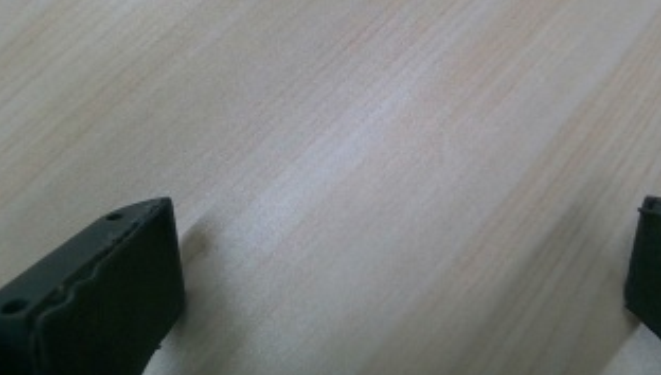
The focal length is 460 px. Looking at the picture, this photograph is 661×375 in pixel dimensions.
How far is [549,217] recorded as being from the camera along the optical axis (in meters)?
0.098

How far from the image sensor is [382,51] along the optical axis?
112 millimetres

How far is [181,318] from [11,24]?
0.284ft

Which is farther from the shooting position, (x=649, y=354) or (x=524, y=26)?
(x=524, y=26)

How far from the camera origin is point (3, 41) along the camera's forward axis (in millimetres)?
117

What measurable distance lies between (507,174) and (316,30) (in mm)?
58

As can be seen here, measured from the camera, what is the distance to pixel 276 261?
0.098 meters

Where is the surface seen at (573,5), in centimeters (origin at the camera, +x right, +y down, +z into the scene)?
(6.2, -4.7, 11.3)

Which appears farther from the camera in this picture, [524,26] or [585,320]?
[524,26]

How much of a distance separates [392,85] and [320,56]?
0.019 meters

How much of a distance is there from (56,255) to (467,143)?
81 millimetres

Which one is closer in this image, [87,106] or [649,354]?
[649,354]

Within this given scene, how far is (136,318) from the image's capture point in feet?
0.237

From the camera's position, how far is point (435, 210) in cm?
10.0

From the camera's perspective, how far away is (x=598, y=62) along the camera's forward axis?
108 mm

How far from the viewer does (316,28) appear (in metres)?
0.114

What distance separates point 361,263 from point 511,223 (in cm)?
3.4

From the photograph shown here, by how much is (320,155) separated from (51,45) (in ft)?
0.239

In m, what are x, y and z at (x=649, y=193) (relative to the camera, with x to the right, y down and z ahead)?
(0.071, 0.001, 0.098)

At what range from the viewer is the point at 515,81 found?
108 millimetres

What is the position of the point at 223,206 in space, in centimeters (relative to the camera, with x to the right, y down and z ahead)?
(-2.3, 0.4, 10.2)
